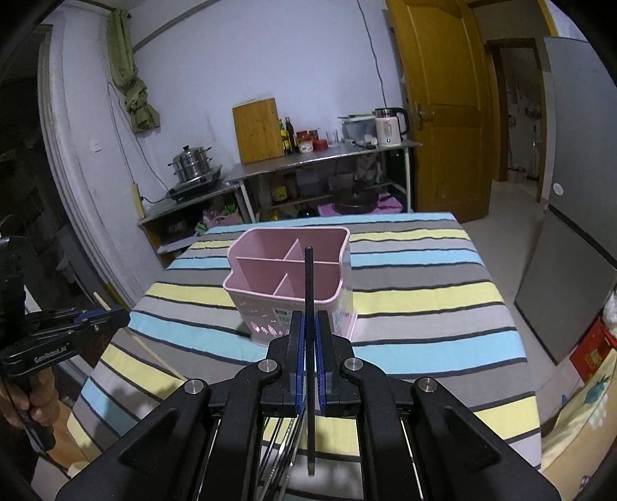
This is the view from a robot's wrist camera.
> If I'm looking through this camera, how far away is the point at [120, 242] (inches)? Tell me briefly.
It's 42.5 inches away.
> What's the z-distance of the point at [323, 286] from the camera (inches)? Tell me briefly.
Depth: 10.7 inches.
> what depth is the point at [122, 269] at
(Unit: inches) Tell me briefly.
42.9 inches from the camera.
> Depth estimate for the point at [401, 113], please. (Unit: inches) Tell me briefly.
It's about 43.9 inches away.
